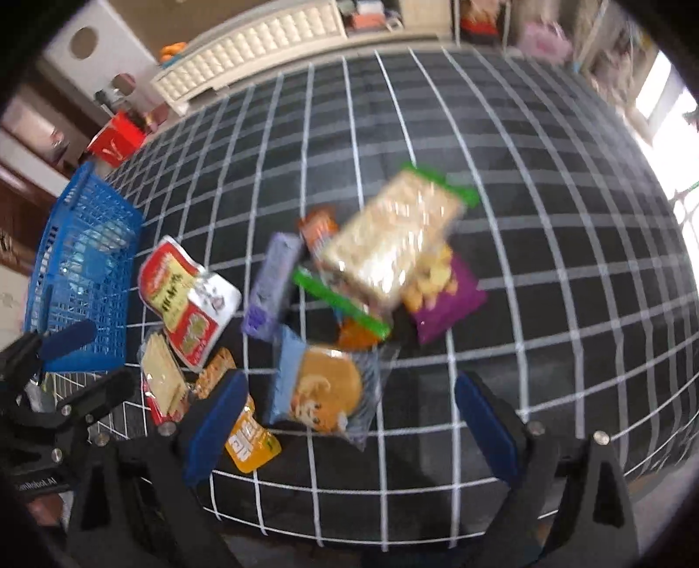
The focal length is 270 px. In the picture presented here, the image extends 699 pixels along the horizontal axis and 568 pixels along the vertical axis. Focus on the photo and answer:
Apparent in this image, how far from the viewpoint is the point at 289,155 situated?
0.696 feet

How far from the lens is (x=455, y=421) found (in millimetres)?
133

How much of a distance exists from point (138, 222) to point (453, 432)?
0.390 meters

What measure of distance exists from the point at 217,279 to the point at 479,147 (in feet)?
0.774

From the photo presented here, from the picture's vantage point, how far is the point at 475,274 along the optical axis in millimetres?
152

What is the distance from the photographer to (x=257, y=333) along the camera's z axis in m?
0.165

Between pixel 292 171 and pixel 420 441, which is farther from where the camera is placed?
pixel 292 171

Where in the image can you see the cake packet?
[326, 389]

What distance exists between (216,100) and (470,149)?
38.0 cm

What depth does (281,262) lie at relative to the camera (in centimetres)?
17.4

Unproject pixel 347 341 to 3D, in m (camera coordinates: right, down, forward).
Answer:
(-0.002, 0.027, 0.157)

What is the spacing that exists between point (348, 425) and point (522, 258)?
151mm

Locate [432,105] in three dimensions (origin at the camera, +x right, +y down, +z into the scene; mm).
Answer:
(77, -181, 197)

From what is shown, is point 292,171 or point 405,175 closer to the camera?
point 405,175

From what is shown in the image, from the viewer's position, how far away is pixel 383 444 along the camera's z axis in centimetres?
13.8

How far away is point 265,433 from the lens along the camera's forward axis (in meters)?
0.149

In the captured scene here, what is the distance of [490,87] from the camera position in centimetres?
19.3

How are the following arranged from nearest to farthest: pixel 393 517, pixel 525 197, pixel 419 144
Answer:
1. pixel 393 517
2. pixel 525 197
3. pixel 419 144
